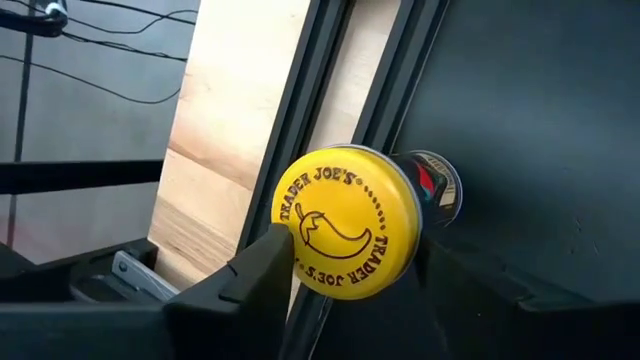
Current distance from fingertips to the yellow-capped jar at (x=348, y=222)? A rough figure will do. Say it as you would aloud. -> two centimetres
